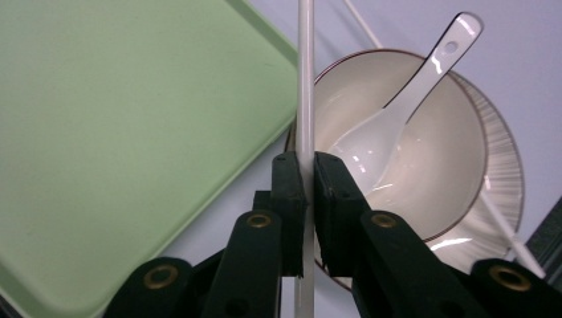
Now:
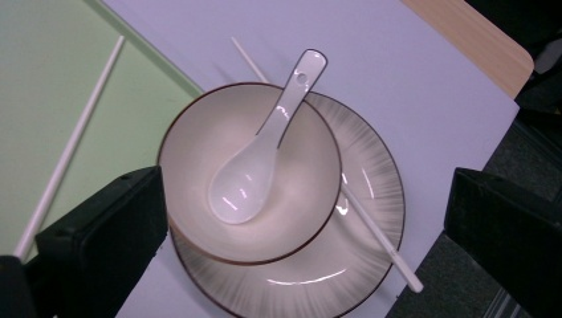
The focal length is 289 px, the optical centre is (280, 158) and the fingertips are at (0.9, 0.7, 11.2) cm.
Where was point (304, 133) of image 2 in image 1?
[438, 109]
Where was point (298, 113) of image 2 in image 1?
[439, 86]
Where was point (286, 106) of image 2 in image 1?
[427, 78]
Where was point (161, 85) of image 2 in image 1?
[257, 47]
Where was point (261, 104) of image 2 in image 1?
[392, 74]
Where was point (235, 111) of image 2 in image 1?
[361, 81]
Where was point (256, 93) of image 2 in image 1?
[393, 61]
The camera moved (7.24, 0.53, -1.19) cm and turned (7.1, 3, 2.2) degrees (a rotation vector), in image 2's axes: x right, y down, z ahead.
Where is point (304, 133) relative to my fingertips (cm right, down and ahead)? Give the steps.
Same point in image 1: (438, 109)
Lens distortion: small
Corrected for the turn = (438, 109) rotated by (-7.1, -3, -2.2) degrees = (416, 141)
Disparity in x = 416 - 304 = 112 px
Pixels from centre = 416 - 280 = 136 px
Depth = (focal length * move right - pixels from centre * move ahead) / disparity = (289 * 7.24 - 136 * (-1.19)) / 112 = (2092.36 - (-161.84)) / 112 = 2254.2 / 112 = 20.1 cm
Right of the camera = (x - centre x) * depth / focal length = (304 - 280) * 20.1 / 289 = 1.7 cm
Down from the camera = (y - centre y) * depth / focal length = (133 - 158) * 20.1 / 289 = -1.7 cm
Offset = (right, down, depth) - fingertips = (1.7, -1.7, 20.1) - (0.9, 0.7, 11.2) = (0.8, -2.4, 8.9) cm
Would closing now pinch that exact spot? no
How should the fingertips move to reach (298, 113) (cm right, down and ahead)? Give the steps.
Same point in image 1: (439, 86)
Lens distortion: small
Corrected for the turn = (439, 86) rotated by (-7.1, -3, -2.2) degrees = (414, 119)
Disparity in x = 414 - 298 = 116 px
Pixels from centre = 414 - 280 = 134 px
Depth = (focal length * move right - pixels from centre * move ahead) / disparity = (289 * 7.24 - 134 * (-1.19)) / 116 = (2092.36 - (-159.46)) / 116 = 2251.82 / 116 = 19.4 cm
Right of the camera = (x - centre x) * depth / focal length = (298 - 280) * 19.4 / 289 = 1.2 cm
Down from the camera = (y - centre y) * depth / focal length = (113 - 158) * 19.4 / 289 = -3.0 cm
Offset = (right, down, depth) - fingertips = (1.2, -3.0, 19.4) - (0.9, 0.7, 11.2) = (0.3, -3.7, 8.2) cm
Would closing now pinch that exact spot? no
